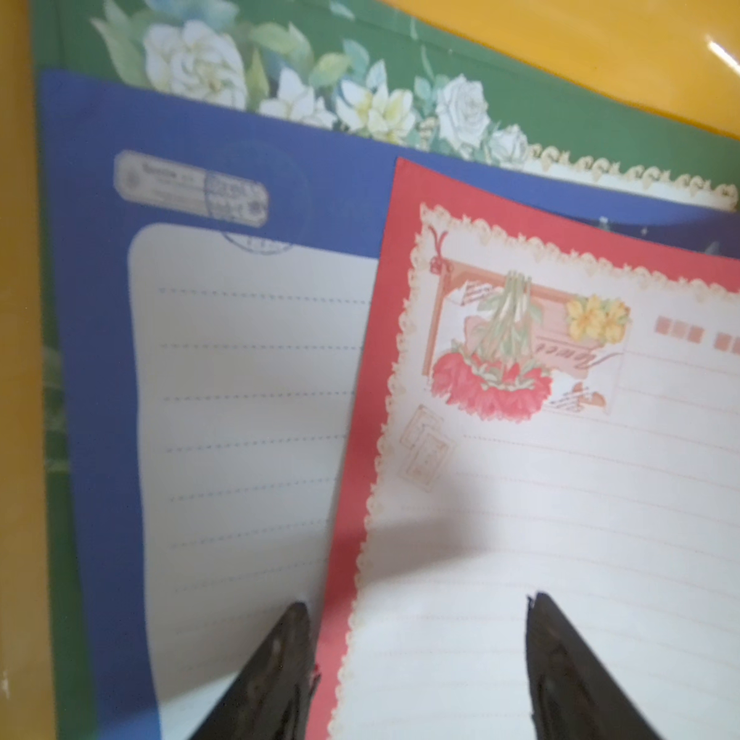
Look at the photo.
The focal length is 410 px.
camera view, up or down, to get the fingers pointed at the blue-bordered sheet near (235, 396) Answer: Up, in its own frame.
camera view, up or down, to get the fingers pointed at the green floral sheet near (414, 84) Answer: Up, in its own frame.
Do I correct left or right to get aligned with the red-bordered sheet near (671, 511)? Answer: It's right for the red-bordered sheet near (671, 511).
Q: lateral offset of the blue-bordered sheet near (235, 396) from the end effector's fingertips. (in millimetres) Answer: Approximately 38 millimeters left.
